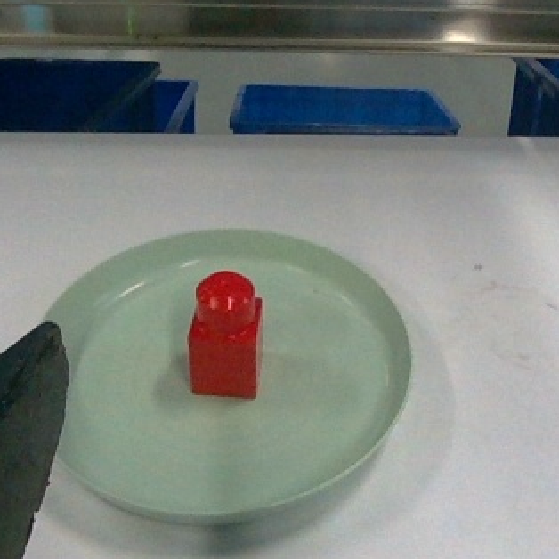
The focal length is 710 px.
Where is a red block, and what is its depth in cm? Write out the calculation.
Pixel: (223, 342)
Edges: (189, 334), (260, 334)
Span in pixels = 260 - 189 = 71 px
True span ≈ 3.2 cm
Depth = focal length · true span / span in pixels = 710 · 3.2 / 71 = 32.0 cm
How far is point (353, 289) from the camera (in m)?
0.392
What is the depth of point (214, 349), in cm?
31.8
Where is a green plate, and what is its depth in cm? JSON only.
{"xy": [175, 454], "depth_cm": 30.6}
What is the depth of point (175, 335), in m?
0.367
